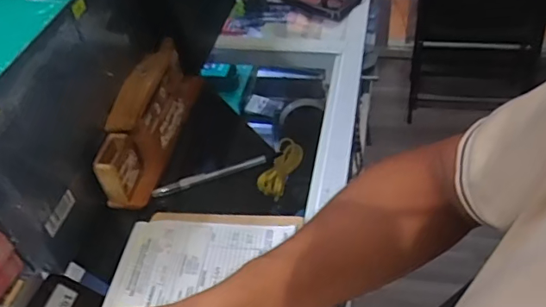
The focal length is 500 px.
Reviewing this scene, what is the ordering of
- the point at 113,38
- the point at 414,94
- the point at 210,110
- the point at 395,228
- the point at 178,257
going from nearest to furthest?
1. the point at 395,228
2. the point at 178,257
3. the point at 113,38
4. the point at 210,110
5. the point at 414,94

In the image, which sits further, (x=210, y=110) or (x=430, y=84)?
(x=430, y=84)

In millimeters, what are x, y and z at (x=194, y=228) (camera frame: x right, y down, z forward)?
(-79, 75, 505)

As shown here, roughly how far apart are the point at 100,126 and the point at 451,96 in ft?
7.056

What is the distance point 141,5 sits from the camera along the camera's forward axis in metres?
0.709

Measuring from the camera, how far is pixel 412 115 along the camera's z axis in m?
2.334

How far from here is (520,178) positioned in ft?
1.017

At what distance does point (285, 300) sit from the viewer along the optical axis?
36.5 centimetres

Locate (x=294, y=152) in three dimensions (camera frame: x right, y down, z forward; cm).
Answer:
(3.8, -0.2, 87.8)

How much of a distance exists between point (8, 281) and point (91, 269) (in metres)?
0.105

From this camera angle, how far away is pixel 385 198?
408 mm

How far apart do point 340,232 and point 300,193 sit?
1.454 feet

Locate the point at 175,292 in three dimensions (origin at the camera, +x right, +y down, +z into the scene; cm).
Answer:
(-8.8, 12.5, 45.0)

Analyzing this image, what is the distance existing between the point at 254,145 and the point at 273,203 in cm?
12.1

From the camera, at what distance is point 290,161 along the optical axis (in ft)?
2.834

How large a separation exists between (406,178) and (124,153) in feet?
0.960

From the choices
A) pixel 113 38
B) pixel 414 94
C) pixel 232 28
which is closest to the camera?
pixel 113 38

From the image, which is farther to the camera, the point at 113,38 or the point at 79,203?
the point at 113,38

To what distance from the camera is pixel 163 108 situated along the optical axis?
607 mm

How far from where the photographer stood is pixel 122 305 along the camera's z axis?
1.468 feet

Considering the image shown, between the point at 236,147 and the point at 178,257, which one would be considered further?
the point at 236,147

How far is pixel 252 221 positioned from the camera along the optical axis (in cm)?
50.6

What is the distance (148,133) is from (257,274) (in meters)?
0.257
